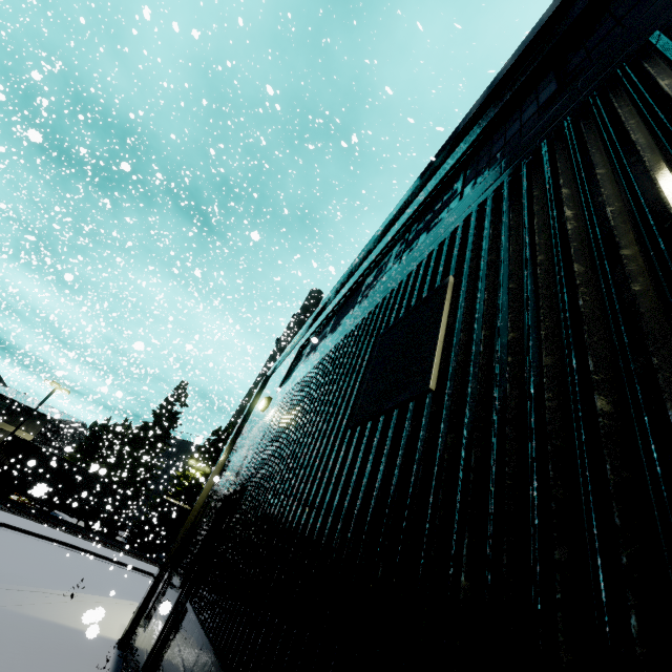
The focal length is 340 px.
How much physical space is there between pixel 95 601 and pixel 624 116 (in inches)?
619

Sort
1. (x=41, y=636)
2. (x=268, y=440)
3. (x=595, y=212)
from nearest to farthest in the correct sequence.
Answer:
(x=595, y=212) → (x=268, y=440) → (x=41, y=636)

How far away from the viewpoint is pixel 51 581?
12.0 meters

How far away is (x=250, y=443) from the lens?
7559 mm

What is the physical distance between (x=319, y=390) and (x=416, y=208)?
3.12 meters

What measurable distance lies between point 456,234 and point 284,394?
5062mm

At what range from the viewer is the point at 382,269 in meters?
5.66

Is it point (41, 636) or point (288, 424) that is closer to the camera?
point (288, 424)

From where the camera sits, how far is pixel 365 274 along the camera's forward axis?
6.40m

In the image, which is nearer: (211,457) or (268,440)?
(268,440)

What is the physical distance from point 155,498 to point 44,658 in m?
39.8

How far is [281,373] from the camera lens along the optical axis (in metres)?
9.59

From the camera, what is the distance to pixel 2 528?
17.3 meters

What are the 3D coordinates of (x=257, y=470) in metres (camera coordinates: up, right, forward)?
(-2.07, -1.20, 5.15)

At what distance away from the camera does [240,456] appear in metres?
7.85

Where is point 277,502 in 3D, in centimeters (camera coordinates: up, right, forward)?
(-168, -59, 339)

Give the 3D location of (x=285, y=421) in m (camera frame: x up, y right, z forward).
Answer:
(-1.36, -0.81, 5.32)

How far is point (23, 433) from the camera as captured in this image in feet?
114

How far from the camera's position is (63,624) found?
305 inches

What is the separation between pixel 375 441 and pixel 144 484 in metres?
53.8

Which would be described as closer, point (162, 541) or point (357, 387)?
point (357, 387)

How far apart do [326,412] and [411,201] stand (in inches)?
156

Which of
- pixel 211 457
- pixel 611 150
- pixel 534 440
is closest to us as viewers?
pixel 534 440
